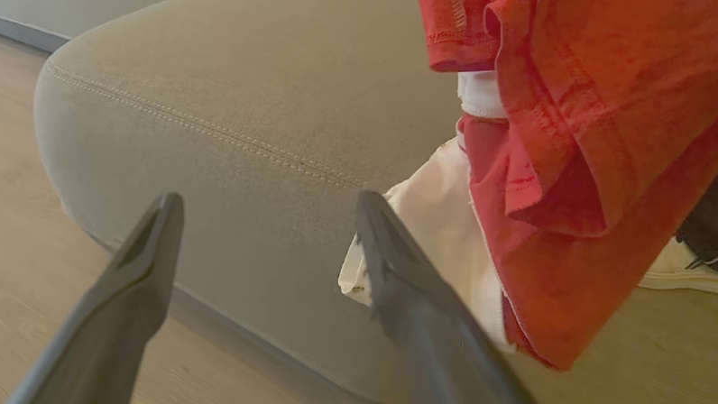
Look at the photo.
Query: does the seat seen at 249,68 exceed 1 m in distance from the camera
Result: no
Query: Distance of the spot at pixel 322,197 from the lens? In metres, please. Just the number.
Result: 0.344
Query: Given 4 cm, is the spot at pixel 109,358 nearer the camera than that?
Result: no
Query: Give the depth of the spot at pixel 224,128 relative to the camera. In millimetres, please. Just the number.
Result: 366
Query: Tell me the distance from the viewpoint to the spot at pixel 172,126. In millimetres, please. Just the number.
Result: 379
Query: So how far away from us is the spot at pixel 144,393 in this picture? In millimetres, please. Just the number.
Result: 524
